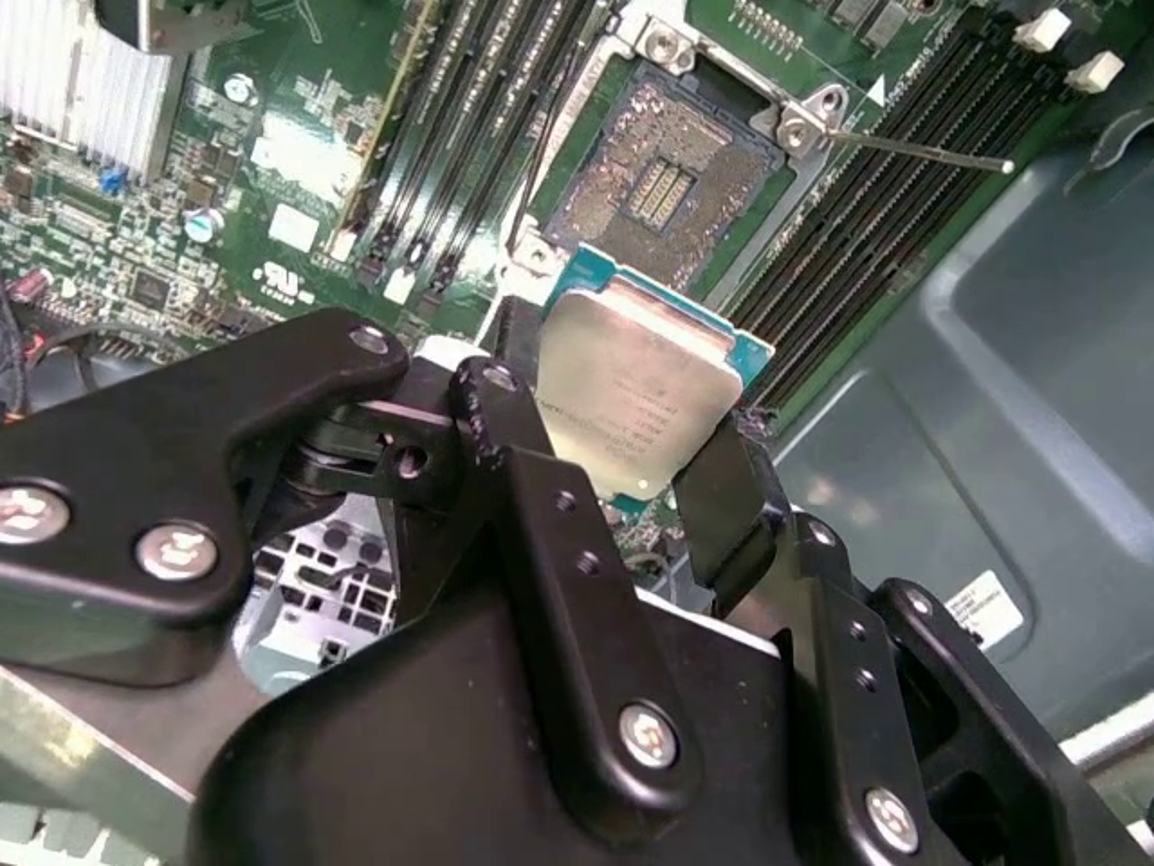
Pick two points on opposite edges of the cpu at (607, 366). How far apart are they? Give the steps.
True span ≈ 4.3 cm
Endpoints: (542, 322), (709, 436)
Apparent span = √((709 - 542)² + (436 - 322)²) = 202 px
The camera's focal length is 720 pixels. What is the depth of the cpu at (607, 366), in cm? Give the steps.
Distance from the camera = focal length · true span / apparent span = 720 · 4.3 / 202 = 15.3 cm
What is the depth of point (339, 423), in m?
0.098
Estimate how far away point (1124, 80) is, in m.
0.195
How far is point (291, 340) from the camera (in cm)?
9.4
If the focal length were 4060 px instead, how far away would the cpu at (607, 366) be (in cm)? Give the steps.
Distance from the camera = focal length · true span / apparent span = 4060 · 4.3 / 202 = 86.4 cm
